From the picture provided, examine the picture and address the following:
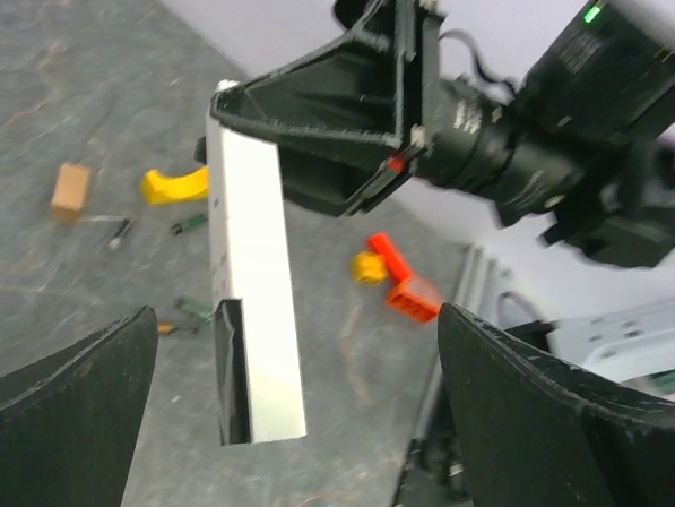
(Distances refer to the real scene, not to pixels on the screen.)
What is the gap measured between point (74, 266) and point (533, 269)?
66.7cm

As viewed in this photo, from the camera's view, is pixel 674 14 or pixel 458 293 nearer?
pixel 674 14

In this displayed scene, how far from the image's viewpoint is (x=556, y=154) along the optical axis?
27.4cm

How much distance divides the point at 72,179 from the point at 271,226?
326 millimetres

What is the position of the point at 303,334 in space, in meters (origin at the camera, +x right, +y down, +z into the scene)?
(-0.037, 0.086, 0.518)

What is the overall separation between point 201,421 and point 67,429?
344 mm

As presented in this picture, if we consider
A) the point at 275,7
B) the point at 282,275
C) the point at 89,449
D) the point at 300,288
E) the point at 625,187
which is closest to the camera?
the point at 89,449

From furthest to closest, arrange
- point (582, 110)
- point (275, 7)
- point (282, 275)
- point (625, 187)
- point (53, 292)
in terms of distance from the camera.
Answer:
point (275, 7)
point (53, 292)
point (625, 187)
point (582, 110)
point (282, 275)

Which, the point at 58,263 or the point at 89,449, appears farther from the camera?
the point at 58,263

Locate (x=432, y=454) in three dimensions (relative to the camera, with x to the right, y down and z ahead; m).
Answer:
(0.099, 0.211, 0.519)

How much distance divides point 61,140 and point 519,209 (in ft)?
1.43

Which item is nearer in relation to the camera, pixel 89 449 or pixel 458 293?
pixel 89 449

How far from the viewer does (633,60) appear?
0.733 ft

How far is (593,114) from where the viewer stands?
0.24 m

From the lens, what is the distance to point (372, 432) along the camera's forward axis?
0.50m

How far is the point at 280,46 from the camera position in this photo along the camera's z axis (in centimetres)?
73.1

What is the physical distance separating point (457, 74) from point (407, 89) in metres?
0.48

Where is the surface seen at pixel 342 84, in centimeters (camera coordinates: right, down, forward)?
(0.2, -7.8, 22.7)

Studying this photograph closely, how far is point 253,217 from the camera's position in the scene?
19.3 centimetres

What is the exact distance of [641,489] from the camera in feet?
0.21

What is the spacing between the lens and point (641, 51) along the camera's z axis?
22.0 cm

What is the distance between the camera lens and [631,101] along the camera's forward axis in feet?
0.77

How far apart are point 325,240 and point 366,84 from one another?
391 mm
